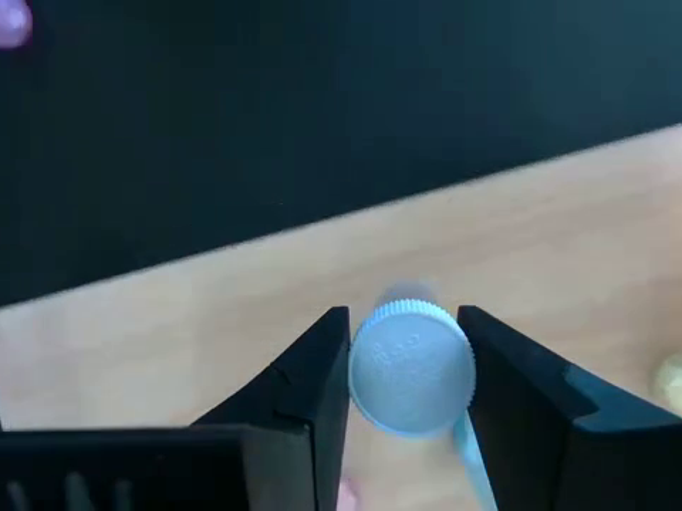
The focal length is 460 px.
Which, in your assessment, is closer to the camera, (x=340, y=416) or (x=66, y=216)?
(x=340, y=416)

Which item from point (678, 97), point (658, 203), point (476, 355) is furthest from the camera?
point (678, 97)

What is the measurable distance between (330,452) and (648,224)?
6.23 inches

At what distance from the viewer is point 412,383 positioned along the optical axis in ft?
0.348

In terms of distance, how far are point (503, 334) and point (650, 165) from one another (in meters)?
0.127

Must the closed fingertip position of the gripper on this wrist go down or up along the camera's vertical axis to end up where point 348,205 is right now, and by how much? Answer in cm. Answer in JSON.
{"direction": "up", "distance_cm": 4.1}

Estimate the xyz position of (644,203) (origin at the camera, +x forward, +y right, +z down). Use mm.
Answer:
(169, 116, -20)

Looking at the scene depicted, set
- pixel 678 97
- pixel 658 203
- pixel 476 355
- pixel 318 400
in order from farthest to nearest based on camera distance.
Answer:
pixel 678 97
pixel 658 203
pixel 476 355
pixel 318 400

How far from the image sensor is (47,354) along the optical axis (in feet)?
0.585

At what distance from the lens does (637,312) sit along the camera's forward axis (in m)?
0.169

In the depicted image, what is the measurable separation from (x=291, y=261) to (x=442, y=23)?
0.135m

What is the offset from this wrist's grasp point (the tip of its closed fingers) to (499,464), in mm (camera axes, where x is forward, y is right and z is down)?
(-21, 13, 23)

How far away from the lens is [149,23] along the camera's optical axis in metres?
0.218

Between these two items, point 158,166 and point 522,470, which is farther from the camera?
point 158,166

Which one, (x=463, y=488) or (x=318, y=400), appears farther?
(x=463, y=488)

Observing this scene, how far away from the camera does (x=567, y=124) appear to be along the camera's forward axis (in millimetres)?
210

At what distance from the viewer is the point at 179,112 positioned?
218mm

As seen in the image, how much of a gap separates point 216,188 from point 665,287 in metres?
0.192

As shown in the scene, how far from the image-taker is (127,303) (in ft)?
0.594

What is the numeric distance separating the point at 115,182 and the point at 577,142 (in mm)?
216

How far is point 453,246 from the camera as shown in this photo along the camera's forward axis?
0.561ft

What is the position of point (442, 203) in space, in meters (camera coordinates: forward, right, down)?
(0.170, 0.038, -0.019)

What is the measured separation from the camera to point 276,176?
0.216 m

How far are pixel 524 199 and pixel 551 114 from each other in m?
0.066

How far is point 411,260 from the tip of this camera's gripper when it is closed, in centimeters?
6.5

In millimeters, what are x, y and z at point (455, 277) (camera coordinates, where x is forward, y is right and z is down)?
(171, 43, 8)

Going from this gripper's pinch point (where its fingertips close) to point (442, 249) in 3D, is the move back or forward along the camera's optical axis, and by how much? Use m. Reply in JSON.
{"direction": "forward", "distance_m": 0.063}
